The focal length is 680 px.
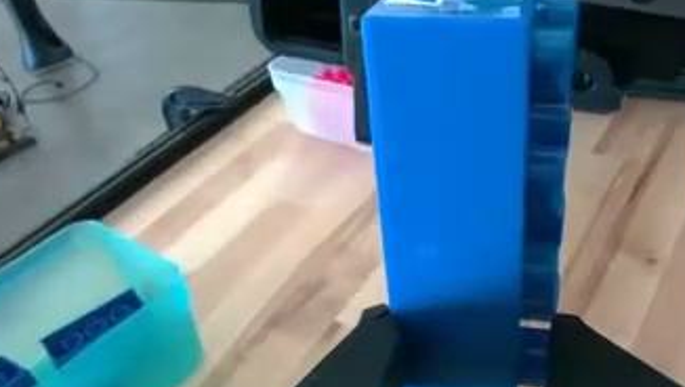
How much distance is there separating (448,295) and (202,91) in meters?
0.65

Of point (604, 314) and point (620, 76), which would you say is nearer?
point (620, 76)

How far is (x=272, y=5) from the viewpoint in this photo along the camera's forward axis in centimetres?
19.4

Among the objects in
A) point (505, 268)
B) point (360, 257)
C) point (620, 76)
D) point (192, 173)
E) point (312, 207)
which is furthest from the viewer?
point (192, 173)

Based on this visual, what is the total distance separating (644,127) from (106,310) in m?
0.42

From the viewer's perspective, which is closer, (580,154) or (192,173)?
(580,154)

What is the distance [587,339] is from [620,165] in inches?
17.31

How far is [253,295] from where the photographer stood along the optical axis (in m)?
0.47

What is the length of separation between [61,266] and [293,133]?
0.25m

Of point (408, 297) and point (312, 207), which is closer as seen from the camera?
point (408, 297)

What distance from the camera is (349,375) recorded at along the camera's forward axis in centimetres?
8.0

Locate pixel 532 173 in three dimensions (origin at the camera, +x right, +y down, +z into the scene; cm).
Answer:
(2.4, -0.2, 8.3)

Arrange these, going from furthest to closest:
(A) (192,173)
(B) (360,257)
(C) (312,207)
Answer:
(A) (192,173) → (C) (312,207) → (B) (360,257)

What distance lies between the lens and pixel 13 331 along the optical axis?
455mm

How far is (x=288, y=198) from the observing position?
22.12 inches

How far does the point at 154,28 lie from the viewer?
12.708ft

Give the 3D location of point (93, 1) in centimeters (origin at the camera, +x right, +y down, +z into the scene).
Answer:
(-156.2, -121.3, 453.7)

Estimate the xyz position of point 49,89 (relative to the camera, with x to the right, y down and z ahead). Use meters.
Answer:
(-1.391, -0.493, 3.429)

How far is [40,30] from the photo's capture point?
3.48 meters

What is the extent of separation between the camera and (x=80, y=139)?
2.91 m

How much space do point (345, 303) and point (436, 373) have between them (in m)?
0.35

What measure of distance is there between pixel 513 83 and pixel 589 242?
15.23 inches

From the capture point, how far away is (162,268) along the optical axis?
415mm
